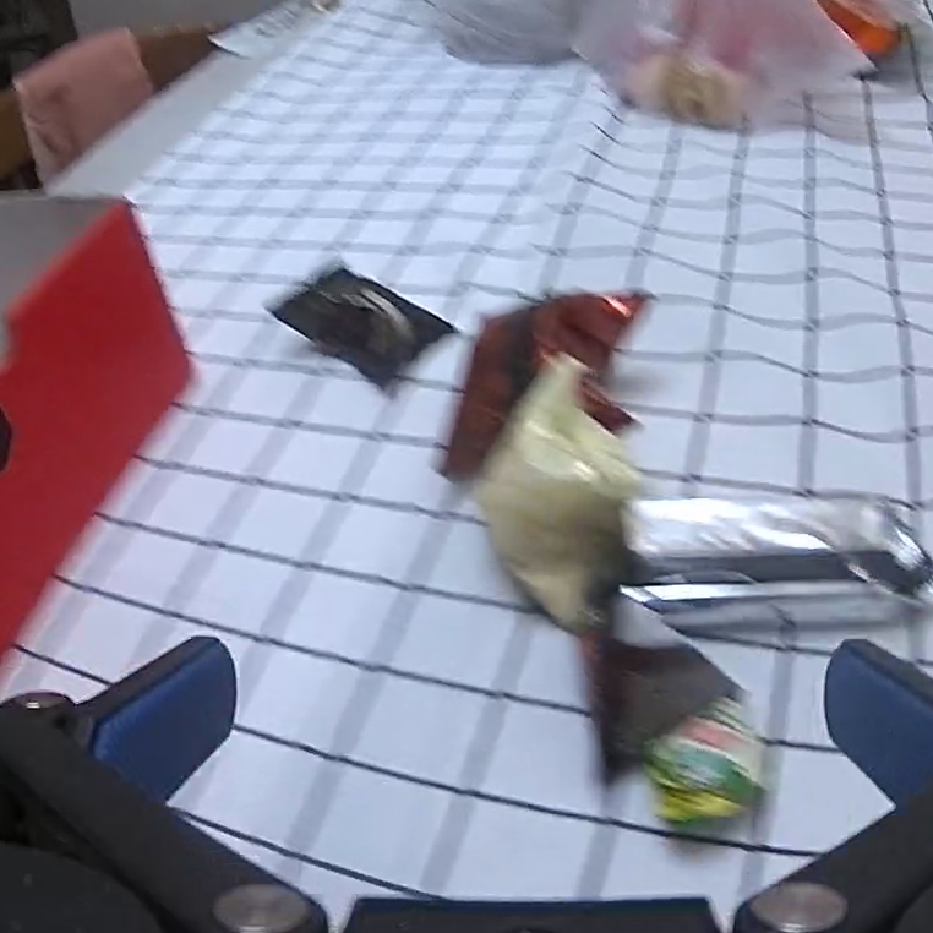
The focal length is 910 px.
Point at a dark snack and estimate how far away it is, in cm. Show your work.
Position in the image: (353, 316)
Edge pixels: (338, 356), (384, 287)
Apparent size = sqrt((384 - 338)**2 + (356 - 287)**2) = 83 px
Real size ~ 4.1 cm
Depth = focal length * real size / apparent size = 910 * 4.1 / 83 = 45.0 cm
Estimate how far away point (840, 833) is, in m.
0.251
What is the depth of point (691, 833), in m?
0.258
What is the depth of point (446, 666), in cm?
31.4
